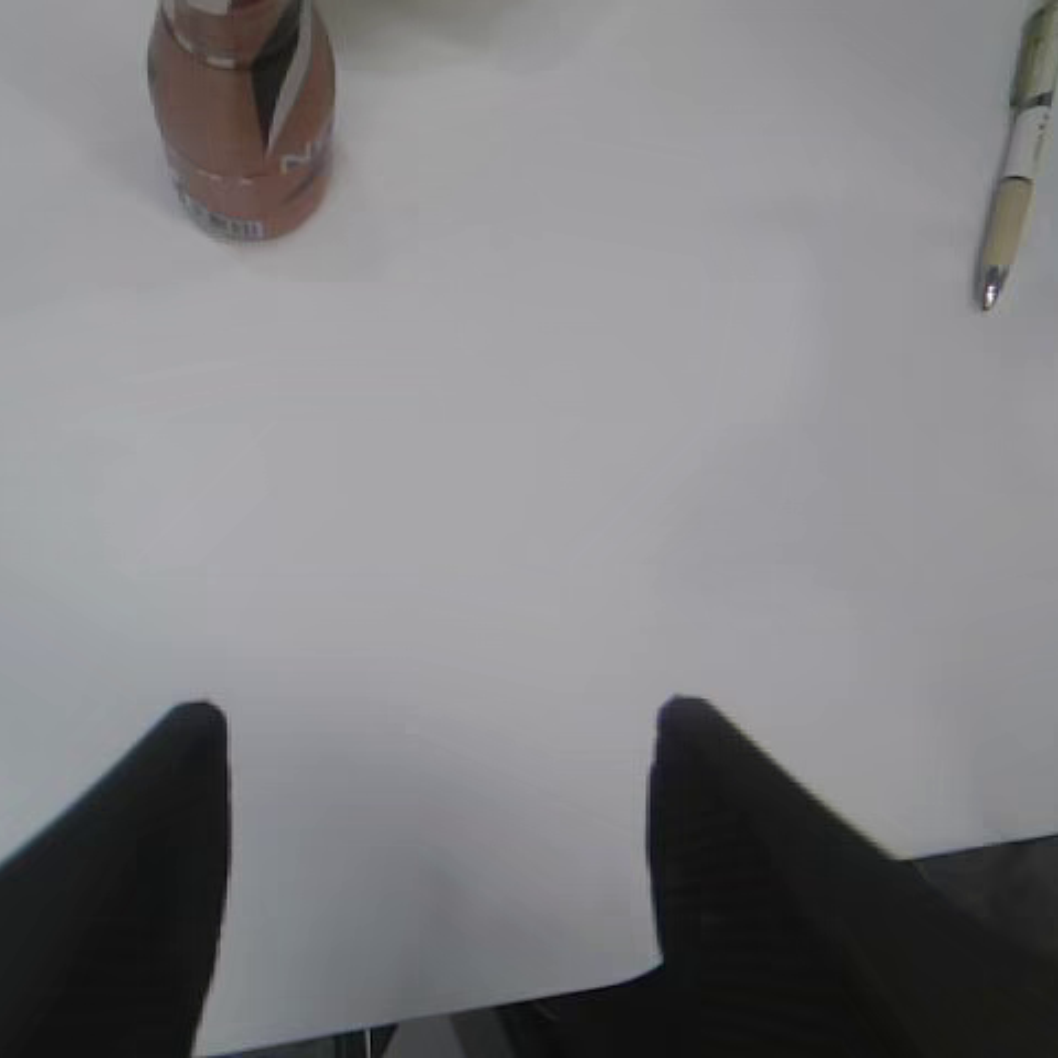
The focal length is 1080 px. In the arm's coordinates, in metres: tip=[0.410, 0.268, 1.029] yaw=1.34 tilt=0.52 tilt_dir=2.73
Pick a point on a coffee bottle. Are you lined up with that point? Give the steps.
Coffee bottle: at (239, 67)
Going straight down, the gripper lands at: (350, 692)
Error right in the image ≈ -0.037 m
Error up in the image ≈ 0.172 m
Image right, in the arm's axes = (cos(yaw), sin(yaw)) = (cos(1.34), sin(1.34)) = (0.229, 0.973)
Image up, in the arm's axes = (-sin(yaw), cos(yaw)) = (-0.973, 0.229)
Move = error right × image right + error up × image up = -0.037 × (0.229, 0.973) + 0.172 × (-0.973, 0.229) = (-0.176, 0.003) m
New position = tip + move = (0.410, 0.268) + (-0.176, 0.003) = (0.234, 0.271) m
Length of the move = √((-0.176)² + 0.003²) = 0.176 m
Lined up (within 0.02 m)? 0.176 ≥ 0.02, so no
